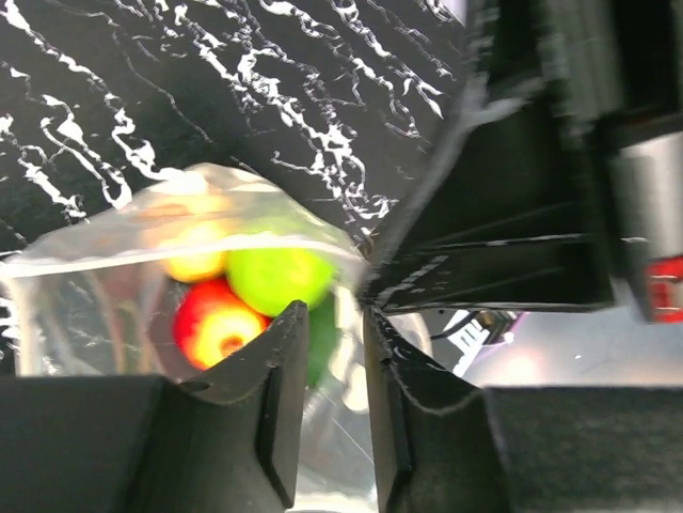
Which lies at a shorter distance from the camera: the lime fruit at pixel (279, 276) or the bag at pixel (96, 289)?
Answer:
It's the lime fruit.
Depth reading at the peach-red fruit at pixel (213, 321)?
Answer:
I'd say 29.9 cm.
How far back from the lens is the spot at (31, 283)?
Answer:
32.4 cm or so.
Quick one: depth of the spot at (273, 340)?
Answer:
I'd say 10.6 cm.
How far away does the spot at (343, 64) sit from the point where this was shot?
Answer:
Maybe 45.3 cm.
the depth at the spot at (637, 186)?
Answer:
It's about 8.2 cm away.
